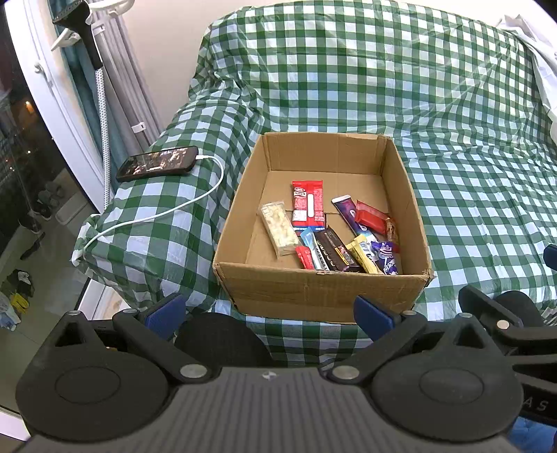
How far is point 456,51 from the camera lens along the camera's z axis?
0.504 m

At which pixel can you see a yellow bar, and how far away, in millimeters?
[366,255], 376 millimeters

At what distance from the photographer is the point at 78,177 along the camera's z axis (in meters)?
0.858

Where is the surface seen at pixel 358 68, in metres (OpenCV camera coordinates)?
(0.257, -0.482, 0.618)

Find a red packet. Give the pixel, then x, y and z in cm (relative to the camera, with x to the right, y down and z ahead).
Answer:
(306, 205), at (6.7, -5.2, 48.6)

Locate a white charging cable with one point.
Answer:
(174, 209)

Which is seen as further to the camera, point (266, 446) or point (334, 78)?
point (334, 78)

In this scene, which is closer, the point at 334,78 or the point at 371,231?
the point at 371,231

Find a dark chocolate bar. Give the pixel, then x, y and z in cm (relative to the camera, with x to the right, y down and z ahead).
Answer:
[336, 251], at (10.3, 2.9, 40.2)

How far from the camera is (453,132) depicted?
2.050ft

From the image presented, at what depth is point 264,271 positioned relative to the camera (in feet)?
0.996

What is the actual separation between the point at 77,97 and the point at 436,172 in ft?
3.799

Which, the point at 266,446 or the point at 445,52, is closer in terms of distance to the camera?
the point at 266,446

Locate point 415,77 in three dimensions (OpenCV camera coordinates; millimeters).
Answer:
(438, -471, 591)

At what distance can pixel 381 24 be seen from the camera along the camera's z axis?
52.3 centimetres

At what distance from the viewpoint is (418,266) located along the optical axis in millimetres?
305

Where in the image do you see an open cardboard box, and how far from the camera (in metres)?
[323, 289], 0.309 metres

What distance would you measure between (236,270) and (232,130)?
405 millimetres

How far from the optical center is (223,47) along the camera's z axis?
0.629 meters

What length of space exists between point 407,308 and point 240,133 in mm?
533

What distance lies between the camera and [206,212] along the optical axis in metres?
0.426

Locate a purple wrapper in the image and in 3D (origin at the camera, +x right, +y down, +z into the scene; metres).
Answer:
(386, 259), at (0.175, 0.041, 0.364)

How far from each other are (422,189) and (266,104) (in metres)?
0.499
